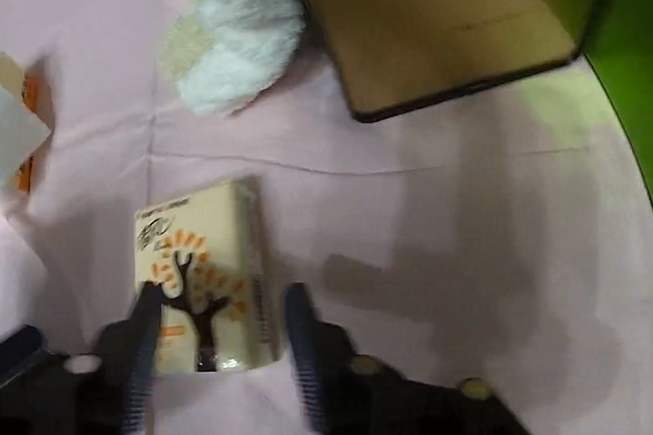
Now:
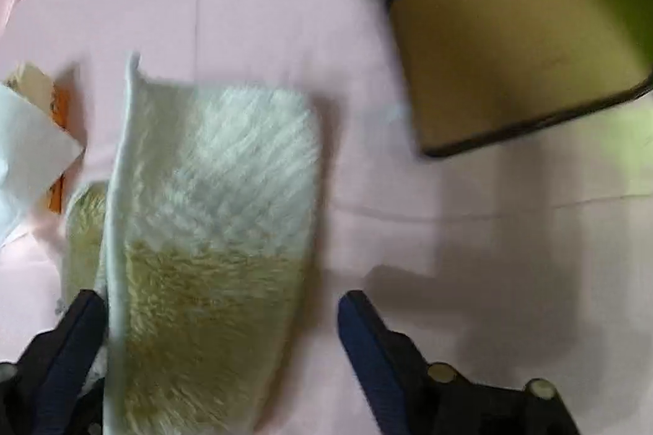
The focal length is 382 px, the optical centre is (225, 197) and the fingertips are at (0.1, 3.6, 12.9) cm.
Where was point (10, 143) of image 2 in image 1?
out of view
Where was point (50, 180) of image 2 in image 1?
[20, 160]
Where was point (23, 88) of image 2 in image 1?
out of view
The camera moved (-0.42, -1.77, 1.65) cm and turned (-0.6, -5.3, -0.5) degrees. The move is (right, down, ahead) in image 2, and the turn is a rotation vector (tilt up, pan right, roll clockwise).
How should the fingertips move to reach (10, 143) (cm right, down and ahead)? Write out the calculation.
In image 1: out of view, so can't triangulate
Depth by eye ≈ 21.7 cm
Right of the camera ≈ -13.9 cm
Down from the camera ≈ -3.5 cm
From the fingertips = (right, down, depth) − fingertips = (-13.9, -3.5, 21.7) − (0.1, 3.6, 12.9) = (-14.0, -7.1, 8.8) cm
Between the fingers? no
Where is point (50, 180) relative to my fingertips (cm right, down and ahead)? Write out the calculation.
In image 1: (20, 160)
Lens distortion: too large to triangulate
Depth by eye ≈ 22.7 cm
Right of the camera ≈ -11.2 cm
Down from the camera ≈ -1.1 cm
From the fingertips = (right, down, depth) − fingertips = (-11.2, -1.1, 22.7) − (0.1, 3.6, 12.9) = (-11.3, -4.7, 9.8) cm
Between the fingers? no
